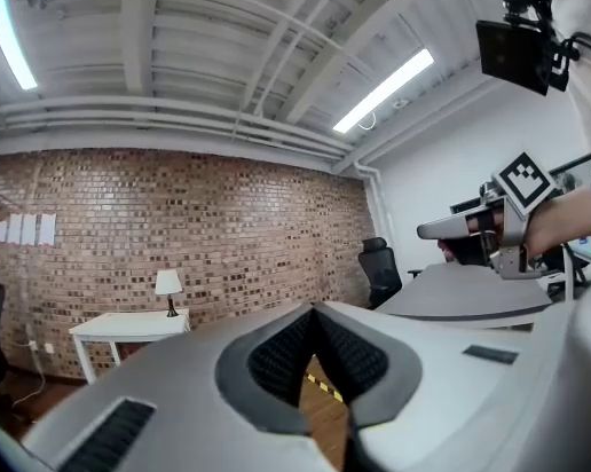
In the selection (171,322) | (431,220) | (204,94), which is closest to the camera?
(171,322)

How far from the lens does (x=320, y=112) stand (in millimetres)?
1950

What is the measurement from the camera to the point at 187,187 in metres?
1.578

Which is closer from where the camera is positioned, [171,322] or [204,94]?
[171,322]

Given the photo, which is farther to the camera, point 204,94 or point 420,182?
point 420,182

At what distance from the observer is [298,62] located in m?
1.209

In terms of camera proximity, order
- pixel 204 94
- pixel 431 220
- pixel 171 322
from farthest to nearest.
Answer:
pixel 431 220 → pixel 204 94 → pixel 171 322

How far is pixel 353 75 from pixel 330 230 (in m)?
2.000

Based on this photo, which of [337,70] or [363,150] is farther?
[363,150]

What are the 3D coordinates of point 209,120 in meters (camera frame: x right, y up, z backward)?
(-0.878, 1.119, -1.399)

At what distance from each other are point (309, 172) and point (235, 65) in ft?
5.438

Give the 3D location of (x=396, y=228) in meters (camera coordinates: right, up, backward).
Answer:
(1.632, 0.095, -2.536)

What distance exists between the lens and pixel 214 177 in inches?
68.36

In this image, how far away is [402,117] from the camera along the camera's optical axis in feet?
5.511

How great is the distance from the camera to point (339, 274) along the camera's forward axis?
92.86 inches

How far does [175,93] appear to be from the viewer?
4.259ft

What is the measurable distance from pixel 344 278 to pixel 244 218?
1575 millimetres

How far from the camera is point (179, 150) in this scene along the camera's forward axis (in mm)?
1563

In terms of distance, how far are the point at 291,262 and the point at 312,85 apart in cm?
190.5

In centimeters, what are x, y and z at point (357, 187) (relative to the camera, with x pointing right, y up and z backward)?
(114.1, 88.1, -295.0)

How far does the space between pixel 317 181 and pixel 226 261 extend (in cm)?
169.0

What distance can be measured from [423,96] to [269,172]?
2.229 m

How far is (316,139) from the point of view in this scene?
1962 millimetres
